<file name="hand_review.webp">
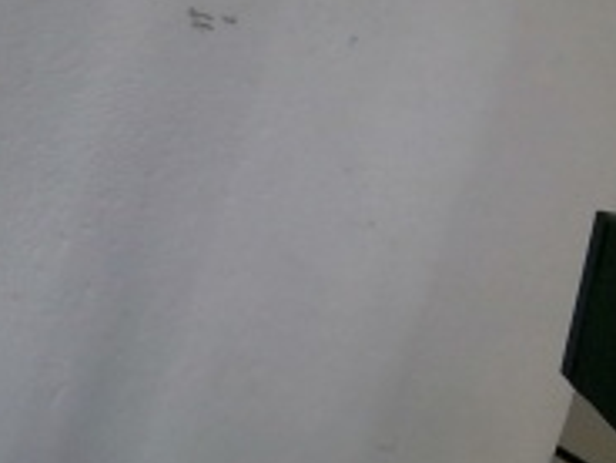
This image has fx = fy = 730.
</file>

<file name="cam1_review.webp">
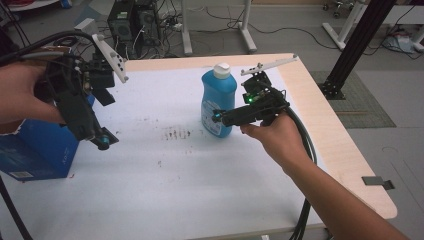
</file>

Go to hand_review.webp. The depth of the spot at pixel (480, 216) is 11 inches.
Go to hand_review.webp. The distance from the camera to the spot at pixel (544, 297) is 11 inches.
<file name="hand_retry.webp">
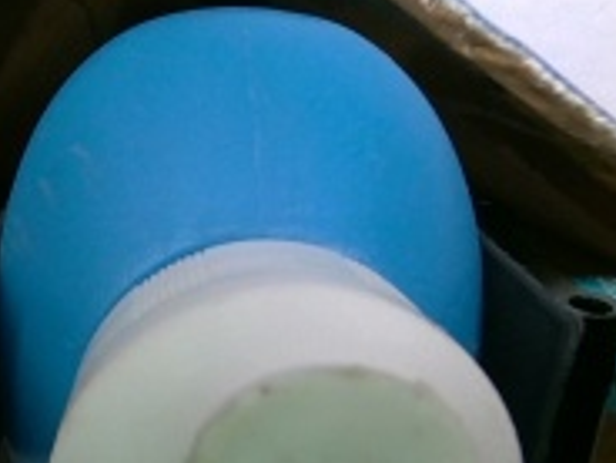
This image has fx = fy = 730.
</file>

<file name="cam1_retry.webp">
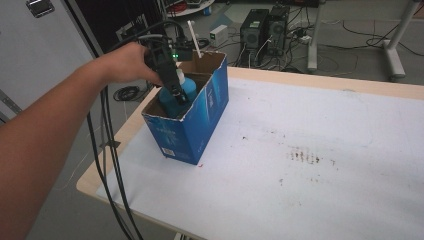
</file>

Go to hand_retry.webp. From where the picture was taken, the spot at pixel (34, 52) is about 9 inches away.
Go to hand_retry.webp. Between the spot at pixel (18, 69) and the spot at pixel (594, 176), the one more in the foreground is the spot at pixel (594, 176).
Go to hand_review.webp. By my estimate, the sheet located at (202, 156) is 10 inches from the camera.
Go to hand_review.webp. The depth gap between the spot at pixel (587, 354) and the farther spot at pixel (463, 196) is 6 inches.
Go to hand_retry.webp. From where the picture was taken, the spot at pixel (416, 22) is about 4 inches away.
